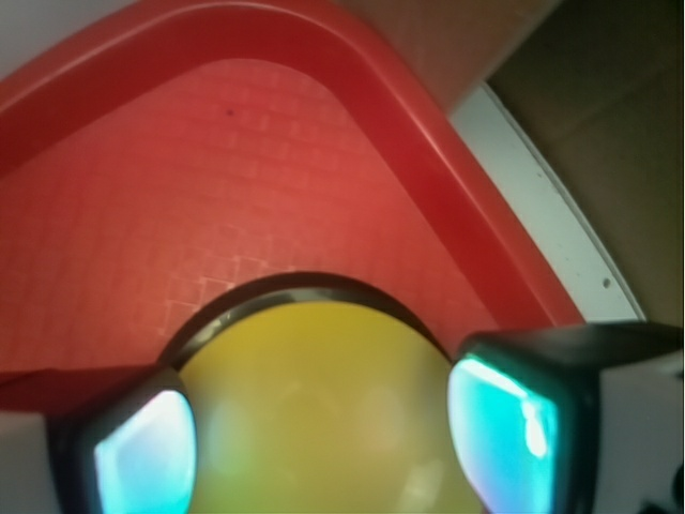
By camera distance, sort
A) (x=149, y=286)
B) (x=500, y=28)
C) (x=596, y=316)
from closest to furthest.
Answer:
(x=500, y=28) → (x=149, y=286) → (x=596, y=316)

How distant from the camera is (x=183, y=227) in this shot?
0.103 meters

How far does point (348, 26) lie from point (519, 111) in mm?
72

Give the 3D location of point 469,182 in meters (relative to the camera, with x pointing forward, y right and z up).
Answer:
(0.101, 0.042, 0.023)

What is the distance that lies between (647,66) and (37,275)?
18.1 cm

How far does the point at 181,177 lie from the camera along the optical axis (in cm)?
10.5

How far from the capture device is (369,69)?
0.104 metres

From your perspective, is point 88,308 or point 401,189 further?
point 401,189

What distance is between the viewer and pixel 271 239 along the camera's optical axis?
0.351 feet

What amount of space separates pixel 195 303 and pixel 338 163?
0.203ft

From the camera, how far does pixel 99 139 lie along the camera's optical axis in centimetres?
10.1

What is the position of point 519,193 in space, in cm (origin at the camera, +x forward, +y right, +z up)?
(12.8, 7.2, 2.5)

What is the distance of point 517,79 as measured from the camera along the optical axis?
0.398 feet

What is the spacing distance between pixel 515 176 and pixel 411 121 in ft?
0.173

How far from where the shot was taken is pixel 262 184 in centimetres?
10.9

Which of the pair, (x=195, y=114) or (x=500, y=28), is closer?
(x=500, y=28)

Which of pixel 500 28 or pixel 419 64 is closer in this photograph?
pixel 500 28

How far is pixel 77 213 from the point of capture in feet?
0.321

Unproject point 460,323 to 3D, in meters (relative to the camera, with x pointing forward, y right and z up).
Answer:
(0.114, 0.044, -0.020)

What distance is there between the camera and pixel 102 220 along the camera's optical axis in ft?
0.324

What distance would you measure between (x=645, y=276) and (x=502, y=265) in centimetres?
6.9

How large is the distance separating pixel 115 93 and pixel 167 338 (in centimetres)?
7.5

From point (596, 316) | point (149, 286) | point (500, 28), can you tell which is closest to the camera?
point (500, 28)
